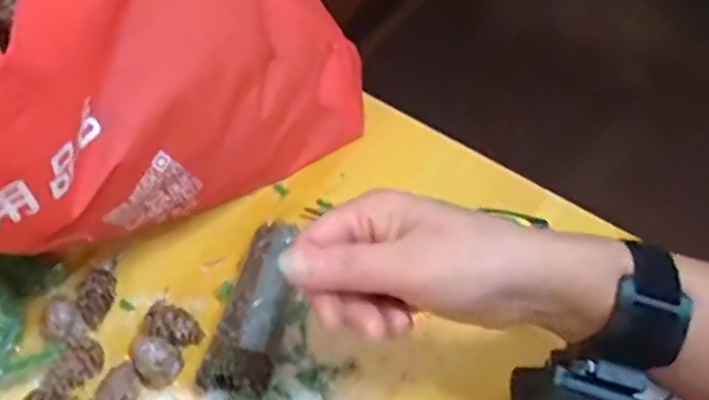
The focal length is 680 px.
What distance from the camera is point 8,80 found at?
278 millimetres

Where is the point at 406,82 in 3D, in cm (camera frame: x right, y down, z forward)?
(6.7, -15.1, 86.9)

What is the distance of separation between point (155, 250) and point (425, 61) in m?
0.465

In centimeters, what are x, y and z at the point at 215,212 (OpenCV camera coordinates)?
(-9.6, 0.9, 47.7)

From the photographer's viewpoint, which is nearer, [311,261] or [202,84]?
[311,261]

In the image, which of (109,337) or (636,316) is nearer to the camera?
(636,316)

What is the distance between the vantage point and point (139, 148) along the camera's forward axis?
0.378 metres

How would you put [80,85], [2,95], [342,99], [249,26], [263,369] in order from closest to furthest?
[2,95]
[80,85]
[263,369]
[249,26]
[342,99]

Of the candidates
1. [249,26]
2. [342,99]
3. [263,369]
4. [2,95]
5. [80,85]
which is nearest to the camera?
[2,95]

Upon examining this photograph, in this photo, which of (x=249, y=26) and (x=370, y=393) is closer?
(x=370, y=393)

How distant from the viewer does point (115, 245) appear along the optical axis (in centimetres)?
47.2

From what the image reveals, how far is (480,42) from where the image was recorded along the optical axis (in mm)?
758

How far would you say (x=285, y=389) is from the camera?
39.3 centimetres

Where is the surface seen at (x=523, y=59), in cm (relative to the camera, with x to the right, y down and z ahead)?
(18.9, -15.7, 74.9)

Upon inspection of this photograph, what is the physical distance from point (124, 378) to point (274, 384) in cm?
8.4

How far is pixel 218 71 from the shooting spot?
0.414m

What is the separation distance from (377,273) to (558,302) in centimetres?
8.1

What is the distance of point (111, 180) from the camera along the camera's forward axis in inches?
14.45

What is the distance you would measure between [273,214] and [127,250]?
0.100 m

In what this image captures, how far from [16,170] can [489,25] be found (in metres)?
0.555

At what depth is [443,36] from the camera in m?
0.778

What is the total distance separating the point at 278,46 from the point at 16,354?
246mm

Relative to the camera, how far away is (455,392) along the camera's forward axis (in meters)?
0.395
